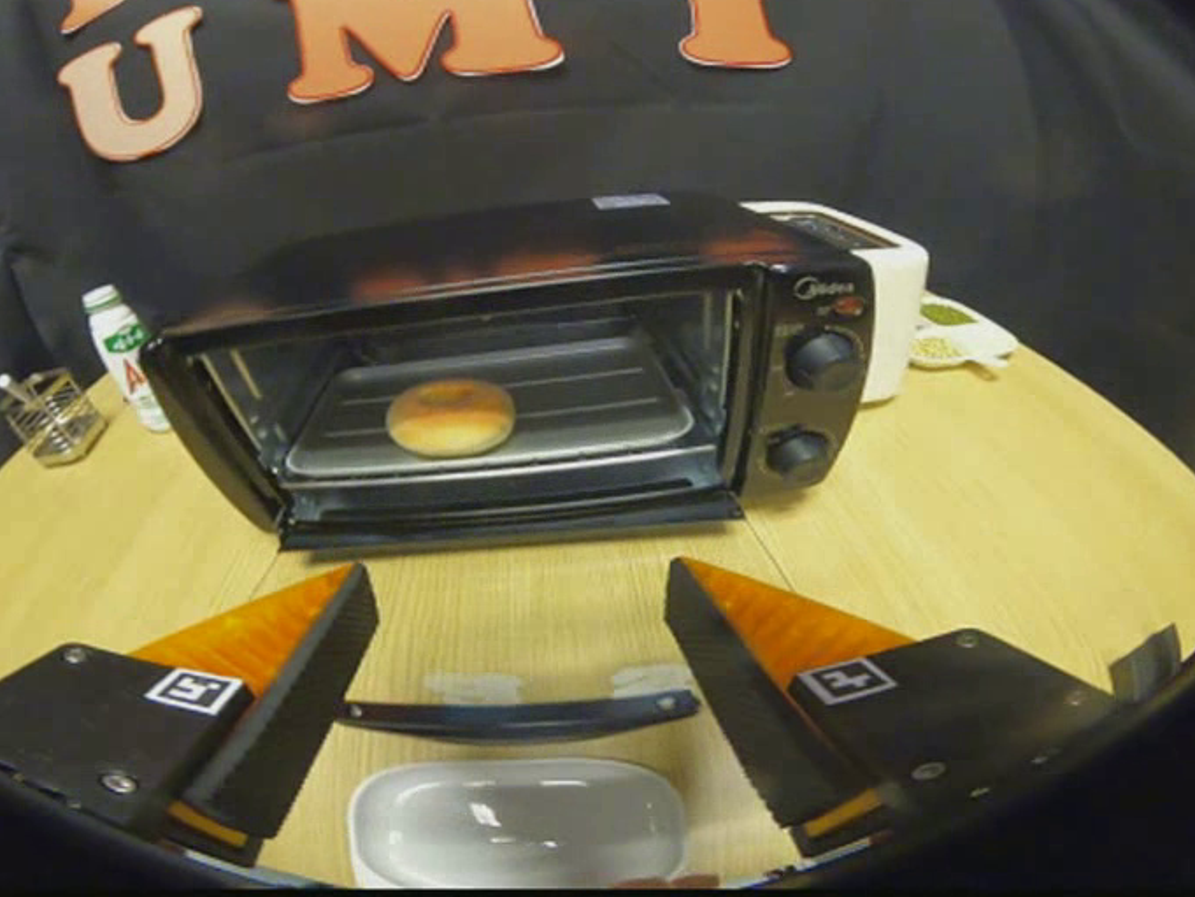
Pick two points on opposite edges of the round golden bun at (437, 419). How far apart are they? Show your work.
True size: about 7.8 cm
Edges: (386, 419), (515, 419)
Apparent size = 515 - 386 = 129 px
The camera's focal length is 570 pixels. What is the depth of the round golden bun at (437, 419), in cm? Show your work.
Depth = focal length * true size / apparent size = 570 * 7.8 / 129 = 34.5 cm
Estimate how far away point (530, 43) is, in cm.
67.0
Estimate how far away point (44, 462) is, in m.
0.52
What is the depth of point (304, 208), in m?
0.83
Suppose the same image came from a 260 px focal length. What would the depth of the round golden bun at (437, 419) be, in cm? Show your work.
Depth = focal length * true size / apparent size = 260 * 7.8 / 129 = 15.7 cm
